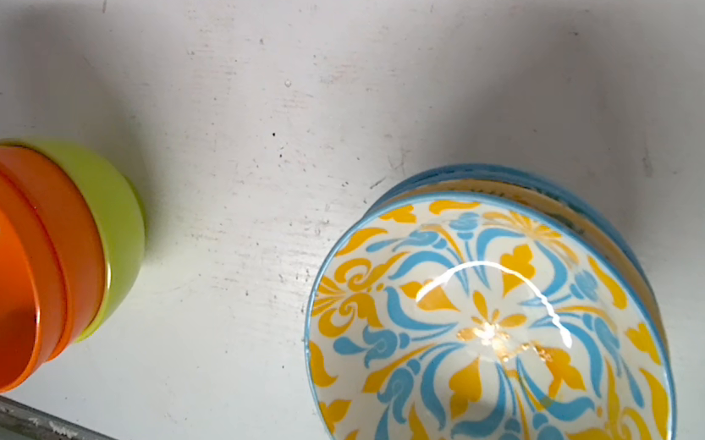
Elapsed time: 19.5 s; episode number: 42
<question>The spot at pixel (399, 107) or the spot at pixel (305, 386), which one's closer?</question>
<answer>spot at pixel (399, 107)</answer>
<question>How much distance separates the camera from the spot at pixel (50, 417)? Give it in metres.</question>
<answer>0.45</answer>
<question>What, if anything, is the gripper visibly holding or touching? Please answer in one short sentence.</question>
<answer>No gripper is visible in the photo, and nothing is seen being held.</answer>
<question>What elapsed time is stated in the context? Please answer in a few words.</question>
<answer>19.5 s</answer>
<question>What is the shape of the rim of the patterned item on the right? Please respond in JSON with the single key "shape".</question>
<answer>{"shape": "round"}</answer>
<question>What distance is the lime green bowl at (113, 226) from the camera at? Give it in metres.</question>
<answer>0.30</answer>
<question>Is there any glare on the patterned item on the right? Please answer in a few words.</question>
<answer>Yes, bright white reflections.</answer>
